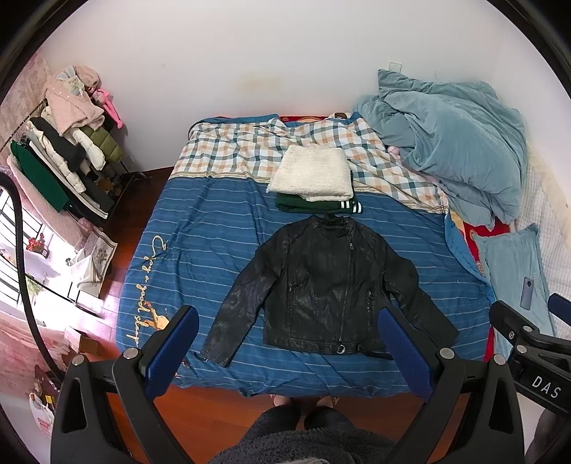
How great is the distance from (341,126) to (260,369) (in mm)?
1113

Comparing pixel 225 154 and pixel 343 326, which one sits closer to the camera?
pixel 343 326

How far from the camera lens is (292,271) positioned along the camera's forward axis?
0.715 metres

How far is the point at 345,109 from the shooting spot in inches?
43.64

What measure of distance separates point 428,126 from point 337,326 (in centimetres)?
85.8

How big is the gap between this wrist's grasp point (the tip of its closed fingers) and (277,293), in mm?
565

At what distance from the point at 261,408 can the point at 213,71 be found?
1811 mm

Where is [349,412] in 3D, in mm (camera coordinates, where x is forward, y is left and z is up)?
(803, -306, -832)

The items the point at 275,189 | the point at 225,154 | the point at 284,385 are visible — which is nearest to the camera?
the point at 284,385

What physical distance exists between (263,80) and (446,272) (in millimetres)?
1305

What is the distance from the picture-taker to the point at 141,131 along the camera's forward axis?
1270 mm

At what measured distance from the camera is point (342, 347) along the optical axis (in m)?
0.573

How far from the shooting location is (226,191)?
3.024 ft

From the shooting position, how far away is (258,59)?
86.8 centimetres

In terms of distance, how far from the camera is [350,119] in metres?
0.999

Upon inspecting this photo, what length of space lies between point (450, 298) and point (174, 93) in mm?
1792

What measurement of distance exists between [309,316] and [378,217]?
463 millimetres

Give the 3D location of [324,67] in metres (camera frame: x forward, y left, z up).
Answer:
(0.889, -0.202, 0.941)

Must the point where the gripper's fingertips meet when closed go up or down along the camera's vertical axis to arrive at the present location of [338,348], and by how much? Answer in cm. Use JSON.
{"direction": "down", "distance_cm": 27.2}

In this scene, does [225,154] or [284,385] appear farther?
[225,154]

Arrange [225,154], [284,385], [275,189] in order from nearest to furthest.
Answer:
1. [284,385]
2. [275,189]
3. [225,154]

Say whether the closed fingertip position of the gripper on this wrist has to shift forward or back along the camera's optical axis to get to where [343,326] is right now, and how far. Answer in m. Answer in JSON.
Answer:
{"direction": "forward", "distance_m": 0.478}

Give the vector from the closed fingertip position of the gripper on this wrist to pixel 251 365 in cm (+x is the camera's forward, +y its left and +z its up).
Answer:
(43.3, 10.2, -32.4)

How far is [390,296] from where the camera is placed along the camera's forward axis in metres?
0.647

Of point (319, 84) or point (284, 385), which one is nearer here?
point (284, 385)

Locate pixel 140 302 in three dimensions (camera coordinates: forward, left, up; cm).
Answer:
(68.2, 55.9, -23.0)

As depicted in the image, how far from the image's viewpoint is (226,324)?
0.631m
